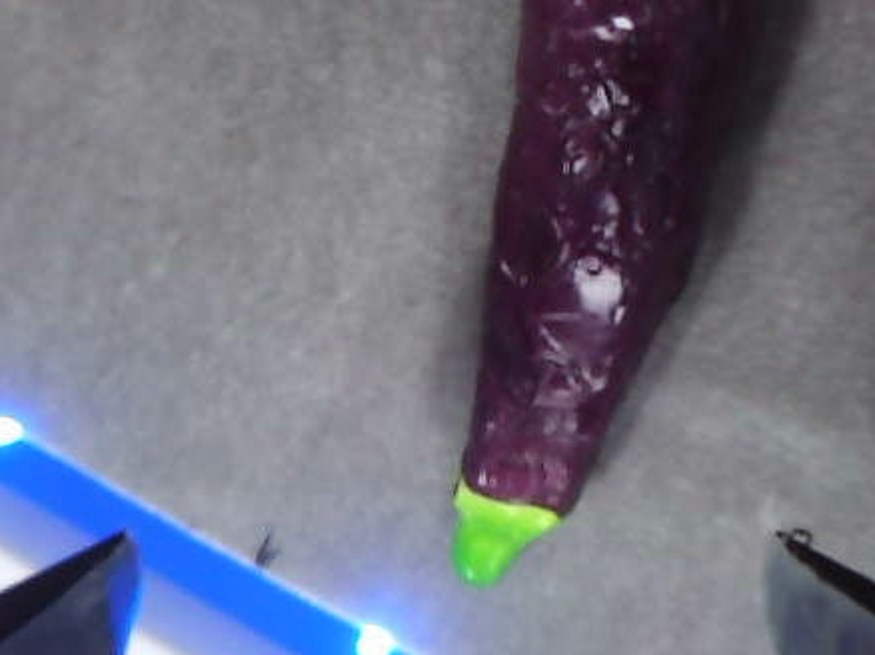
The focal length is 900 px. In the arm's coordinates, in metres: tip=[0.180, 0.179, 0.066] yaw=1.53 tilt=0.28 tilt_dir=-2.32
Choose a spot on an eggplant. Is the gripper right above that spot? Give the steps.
Eggplant: pixel (606, 204)
Going straight down, the gripper lands at: (502, 482)
Offset right in the image ≈ 0.018 m
Offset up in the image ≈ 0.051 m
Image right, in the arm's axes = (cos(yaw), sin(yaw)) = (cos(1.53), sin(1.53)) = (0.041, 0.999)
Image up, in the arm's axes = (-sin(yaw), cos(yaw)) = (-0.999, 0.041)
Move = offset right × image right + offset up × image up = 0.018 × (0.041, 0.999) + 0.051 × (-0.999, 0.041) = (-0.050, 0.020) m
Target = tip + move = (0.180, 0.179) + (-0.050, 0.020) = (0.130, 0.199) m
Distance to move = √((-0.050)² + 0.020²) = 0.054 m
Lined up (within 0.02 m)? 0.054 ≥ 0.02, so no
